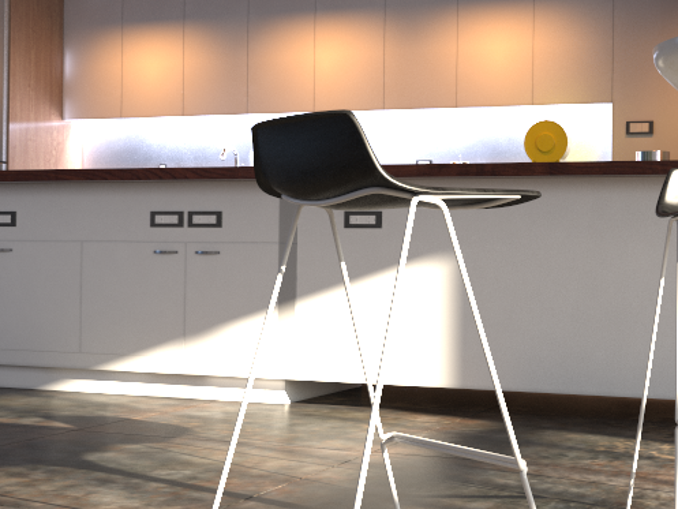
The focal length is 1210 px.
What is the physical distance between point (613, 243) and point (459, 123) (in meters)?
3.40

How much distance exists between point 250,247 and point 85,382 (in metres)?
1.03

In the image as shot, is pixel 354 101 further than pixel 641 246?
Yes

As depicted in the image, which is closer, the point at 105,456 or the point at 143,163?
the point at 105,456

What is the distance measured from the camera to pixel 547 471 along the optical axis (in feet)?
11.2

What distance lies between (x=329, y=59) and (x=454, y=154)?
1014 millimetres

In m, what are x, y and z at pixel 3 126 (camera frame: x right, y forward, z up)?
(-2.18, 8.11, 0.84)

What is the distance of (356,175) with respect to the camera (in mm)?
1855

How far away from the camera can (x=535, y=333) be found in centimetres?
448

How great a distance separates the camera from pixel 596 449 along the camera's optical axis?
3.80 metres

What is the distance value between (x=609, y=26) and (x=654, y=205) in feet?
9.85

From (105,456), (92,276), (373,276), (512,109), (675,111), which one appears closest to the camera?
(105,456)

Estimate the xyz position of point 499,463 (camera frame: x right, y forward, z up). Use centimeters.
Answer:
(27, 201, -35)

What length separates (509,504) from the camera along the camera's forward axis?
2.95m

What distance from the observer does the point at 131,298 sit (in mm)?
5221

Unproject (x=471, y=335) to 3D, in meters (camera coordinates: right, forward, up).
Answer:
(0.51, 4.59, -0.31)

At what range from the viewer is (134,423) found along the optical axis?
172 inches

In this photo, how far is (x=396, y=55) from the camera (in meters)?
7.59

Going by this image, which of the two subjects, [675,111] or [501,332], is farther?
[675,111]

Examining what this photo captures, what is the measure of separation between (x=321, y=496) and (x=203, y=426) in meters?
1.33

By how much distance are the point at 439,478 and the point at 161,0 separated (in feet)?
18.7

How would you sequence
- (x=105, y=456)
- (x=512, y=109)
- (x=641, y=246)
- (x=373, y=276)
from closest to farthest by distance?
1. (x=105, y=456)
2. (x=641, y=246)
3. (x=373, y=276)
4. (x=512, y=109)

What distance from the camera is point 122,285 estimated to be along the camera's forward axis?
206 inches
